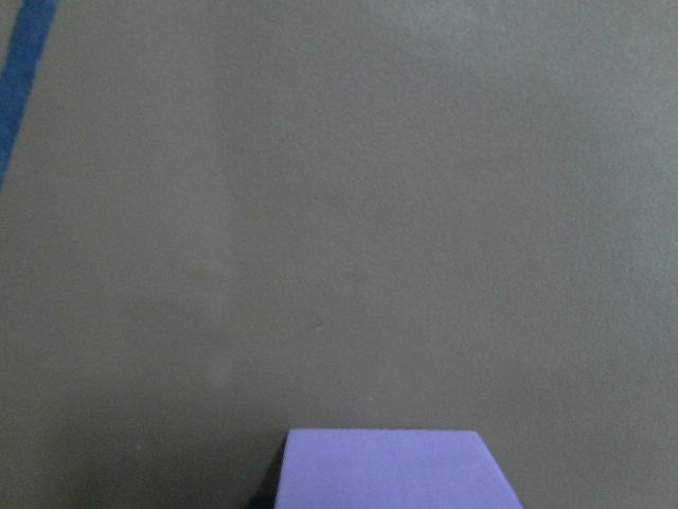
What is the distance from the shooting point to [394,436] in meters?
0.154

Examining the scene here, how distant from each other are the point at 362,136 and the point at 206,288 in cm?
6.8

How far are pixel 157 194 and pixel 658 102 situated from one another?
15.7cm

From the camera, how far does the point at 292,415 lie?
0.521 feet

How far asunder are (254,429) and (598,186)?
0.134 m

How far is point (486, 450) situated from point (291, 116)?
0.387ft

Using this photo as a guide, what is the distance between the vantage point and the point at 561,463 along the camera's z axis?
16.3 cm

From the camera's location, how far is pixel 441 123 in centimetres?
15.0

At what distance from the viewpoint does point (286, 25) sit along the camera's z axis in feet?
0.476

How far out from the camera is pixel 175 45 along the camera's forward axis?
14.5 centimetres

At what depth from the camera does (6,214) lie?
0.489ft

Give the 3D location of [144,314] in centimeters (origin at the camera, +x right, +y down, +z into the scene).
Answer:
(-6.1, 1.9, 15.4)

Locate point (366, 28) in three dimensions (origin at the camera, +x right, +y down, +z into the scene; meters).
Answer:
(0.008, -0.067, 0.146)

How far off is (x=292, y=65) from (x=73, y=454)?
142mm

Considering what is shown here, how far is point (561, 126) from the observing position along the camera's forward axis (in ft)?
0.494

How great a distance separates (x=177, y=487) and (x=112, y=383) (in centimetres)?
4.0

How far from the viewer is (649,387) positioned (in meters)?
0.161

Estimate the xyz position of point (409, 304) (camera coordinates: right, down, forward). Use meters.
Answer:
(0.022, 0.017, 0.156)
